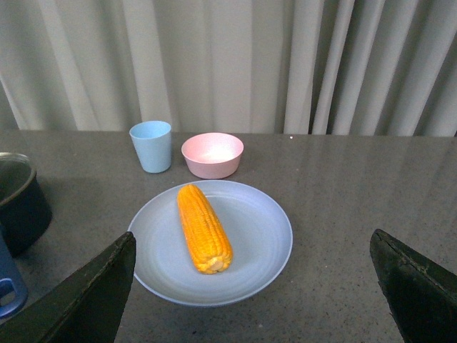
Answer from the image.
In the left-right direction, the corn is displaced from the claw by 1.6 inches to the left.
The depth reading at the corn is 14.4 inches.
